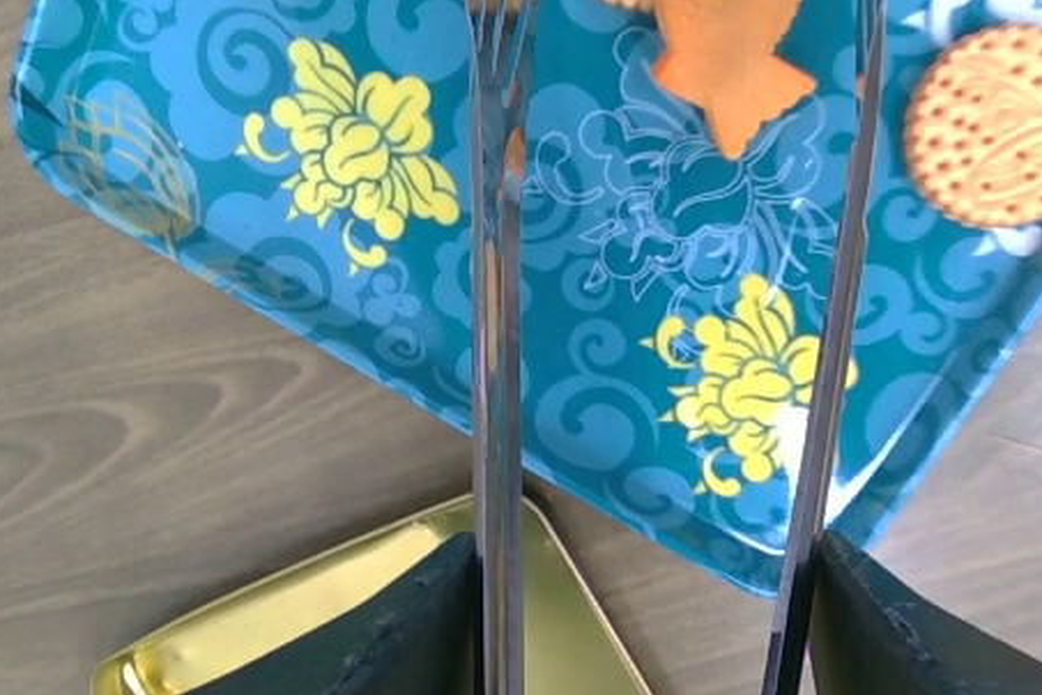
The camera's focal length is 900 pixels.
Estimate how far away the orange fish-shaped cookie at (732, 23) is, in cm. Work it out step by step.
Physical span ≈ 3.1 cm
Edge pixels: (659, 23), (790, 23)
Apparent span = 790 − 659 = 131 px
Depth = focal length × physical span ÷ apparent span = 900 × 3.1 ÷ 131 = 21.3 cm
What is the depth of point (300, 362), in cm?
26.7
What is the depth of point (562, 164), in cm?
23.9
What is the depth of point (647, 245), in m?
0.24
